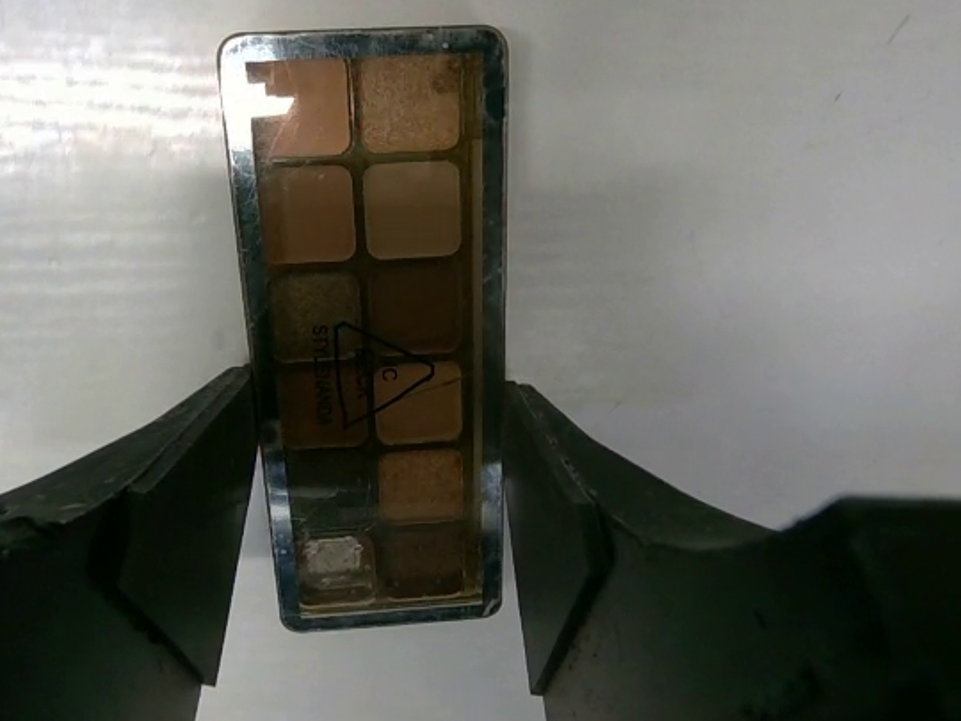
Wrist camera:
What is the longest dimension of the long brownish eyeshadow palette, in cm? Digits only.
12.8
Is the long brownish eyeshadow palette more than 8 cm in width? Yes or no?
No
What's the depth of the long brownish eyeshadow palette in this frame, in cm? Digits only.
13.1
